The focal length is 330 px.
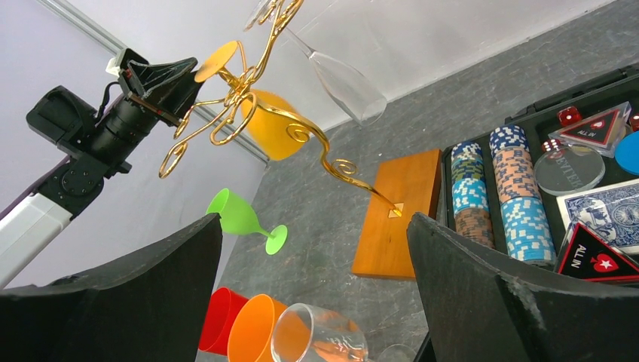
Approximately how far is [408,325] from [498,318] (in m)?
0.383

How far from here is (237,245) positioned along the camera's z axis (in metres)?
0.883

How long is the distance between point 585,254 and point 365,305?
28.8cm

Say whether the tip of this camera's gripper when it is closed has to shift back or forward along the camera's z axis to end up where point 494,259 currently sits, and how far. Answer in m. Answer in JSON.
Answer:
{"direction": "back", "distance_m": 0.059}

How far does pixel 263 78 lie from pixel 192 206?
0.411 meters

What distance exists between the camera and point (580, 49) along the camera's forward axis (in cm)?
45.6

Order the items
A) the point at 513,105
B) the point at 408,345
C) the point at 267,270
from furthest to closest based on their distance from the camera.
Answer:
the point at 267,270 → the point at 513,105 → the point at 408,345

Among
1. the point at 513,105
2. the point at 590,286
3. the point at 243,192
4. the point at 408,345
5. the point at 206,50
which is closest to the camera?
the point at 590,286

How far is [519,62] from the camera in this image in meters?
0.521

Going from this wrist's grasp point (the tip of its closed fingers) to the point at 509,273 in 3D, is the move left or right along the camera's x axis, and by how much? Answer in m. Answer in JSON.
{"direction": "right", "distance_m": 0.048}

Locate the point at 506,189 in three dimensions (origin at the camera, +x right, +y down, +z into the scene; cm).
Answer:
(20.2, 0.8, 34.8)

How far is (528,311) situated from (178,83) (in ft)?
1.532

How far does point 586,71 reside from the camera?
42.9 cm

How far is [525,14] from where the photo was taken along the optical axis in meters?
0.532

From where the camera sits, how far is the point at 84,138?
428 mm

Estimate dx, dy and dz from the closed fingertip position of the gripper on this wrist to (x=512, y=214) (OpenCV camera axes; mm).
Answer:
(199, 16, 180)

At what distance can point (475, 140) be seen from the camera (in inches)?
16.89

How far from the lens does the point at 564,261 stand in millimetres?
279

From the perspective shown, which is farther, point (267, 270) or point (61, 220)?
point (267, 270)

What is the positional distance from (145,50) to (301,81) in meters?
0.432

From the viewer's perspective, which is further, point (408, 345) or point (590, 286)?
point (408, 345)

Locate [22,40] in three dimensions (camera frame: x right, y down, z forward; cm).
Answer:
(-66.1, -31.8, 72.6)

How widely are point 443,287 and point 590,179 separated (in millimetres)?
292

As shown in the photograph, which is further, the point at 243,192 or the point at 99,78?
the point at 243,192

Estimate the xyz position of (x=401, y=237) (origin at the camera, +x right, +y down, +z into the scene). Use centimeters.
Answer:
(12.2, 8.1, 47.6)

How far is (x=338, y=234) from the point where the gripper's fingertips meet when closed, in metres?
0.469

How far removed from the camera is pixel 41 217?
402 mm
